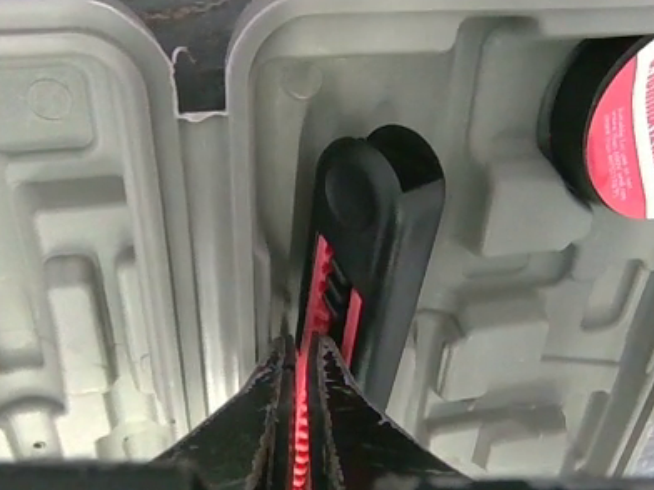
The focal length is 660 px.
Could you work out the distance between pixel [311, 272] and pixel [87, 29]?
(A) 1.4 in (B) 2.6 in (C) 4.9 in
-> (B)
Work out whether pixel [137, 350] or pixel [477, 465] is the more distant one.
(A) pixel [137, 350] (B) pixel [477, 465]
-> (B)
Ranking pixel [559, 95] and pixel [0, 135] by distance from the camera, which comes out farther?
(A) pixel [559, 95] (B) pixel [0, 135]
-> (A)
